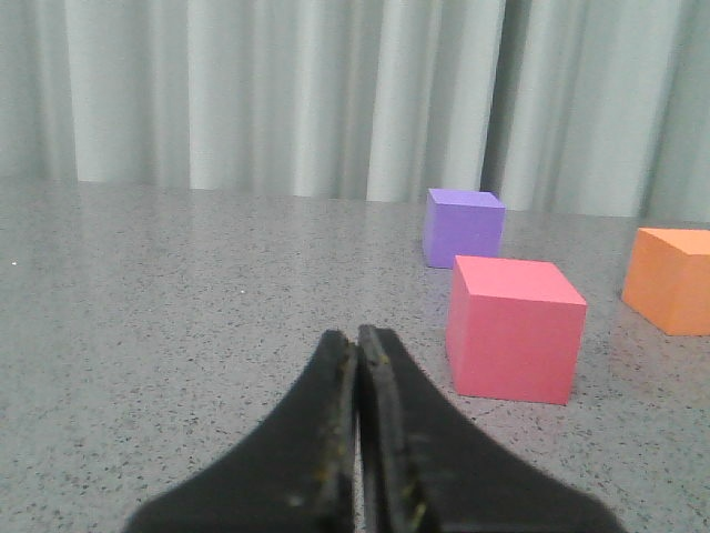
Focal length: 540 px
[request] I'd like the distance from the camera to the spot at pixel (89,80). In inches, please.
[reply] Approximately 26.1 inches
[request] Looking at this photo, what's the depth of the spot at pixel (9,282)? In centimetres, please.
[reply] Approximately 39.9 centimetres
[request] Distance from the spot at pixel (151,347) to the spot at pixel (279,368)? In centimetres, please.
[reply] Approximately 7.9 centimetres
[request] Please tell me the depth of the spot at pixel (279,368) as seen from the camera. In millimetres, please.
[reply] Approximately 312 millimetres
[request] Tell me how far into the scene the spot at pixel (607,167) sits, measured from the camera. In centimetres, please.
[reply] Approximately 70.8 centimetres
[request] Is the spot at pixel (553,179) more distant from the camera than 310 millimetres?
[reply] Yes
